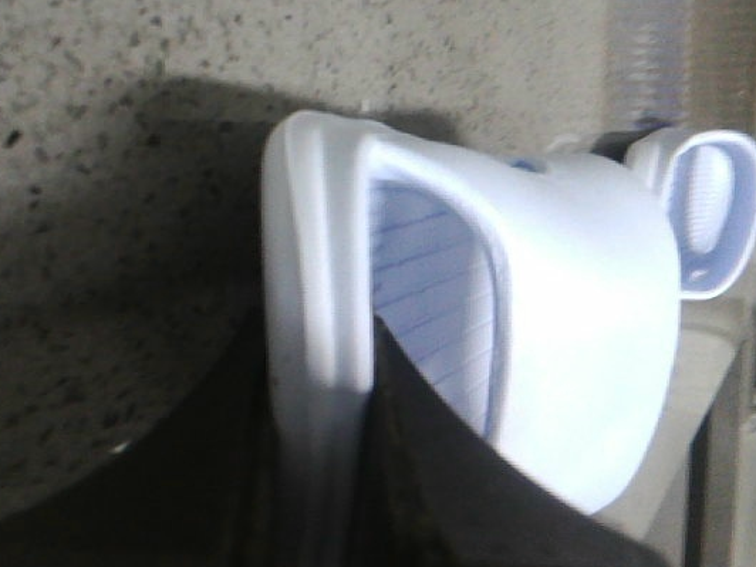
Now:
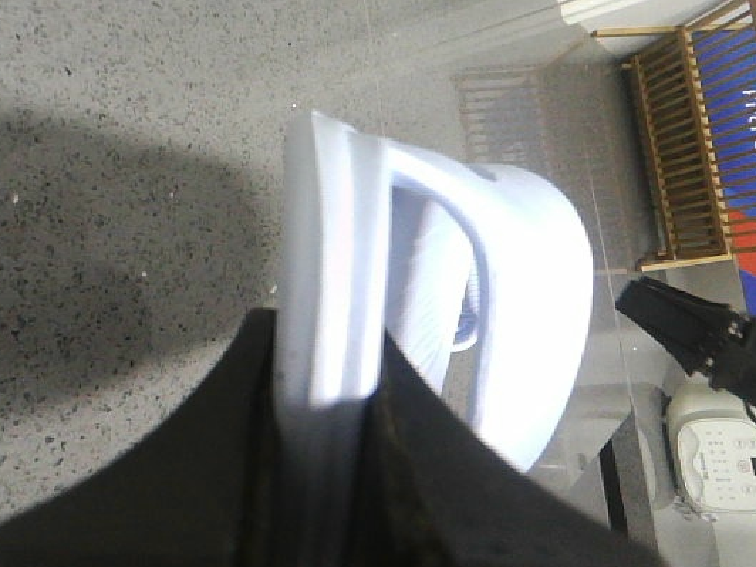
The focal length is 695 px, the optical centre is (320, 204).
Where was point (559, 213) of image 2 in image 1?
moved
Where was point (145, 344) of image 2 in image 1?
hidden
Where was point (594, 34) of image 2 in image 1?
out of view
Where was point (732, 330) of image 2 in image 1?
out of view
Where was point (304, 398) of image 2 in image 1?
moved
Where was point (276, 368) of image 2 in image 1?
on the gripper
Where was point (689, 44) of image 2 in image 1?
out of view
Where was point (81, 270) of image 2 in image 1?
hidden
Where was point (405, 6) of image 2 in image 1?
out of view
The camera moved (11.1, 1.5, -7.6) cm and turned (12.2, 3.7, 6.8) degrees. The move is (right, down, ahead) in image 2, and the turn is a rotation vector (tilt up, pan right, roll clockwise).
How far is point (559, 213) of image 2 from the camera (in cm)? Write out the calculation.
Match in image 1: it moved, so can't triangulate
Depth ≈ 18.3 cm
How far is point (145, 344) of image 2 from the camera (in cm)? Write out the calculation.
Match in image 1: hidden, so can't triangulate
Depth ≈ 29.3 cm
